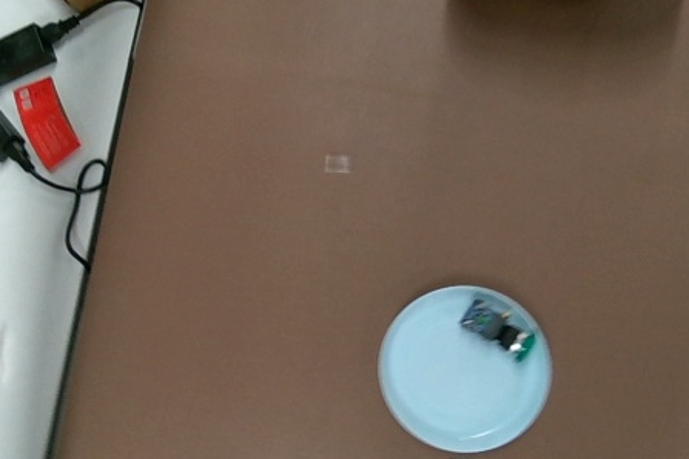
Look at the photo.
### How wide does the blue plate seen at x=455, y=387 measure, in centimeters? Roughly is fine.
19

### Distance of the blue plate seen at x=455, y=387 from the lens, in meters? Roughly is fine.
0.68

